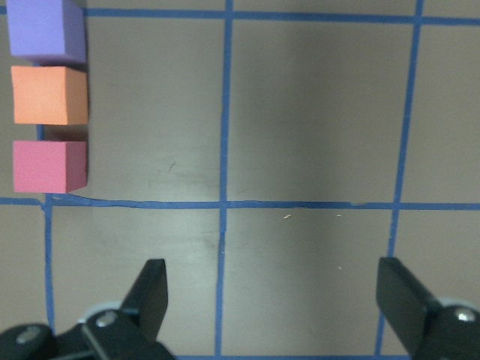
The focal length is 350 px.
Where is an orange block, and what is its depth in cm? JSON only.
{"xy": [50, 97], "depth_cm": 39.3}
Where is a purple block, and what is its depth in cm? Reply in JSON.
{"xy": [46, 28], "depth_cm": 37.2}
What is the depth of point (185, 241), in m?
0.486
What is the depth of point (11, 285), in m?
0.488
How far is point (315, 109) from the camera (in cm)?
46.0
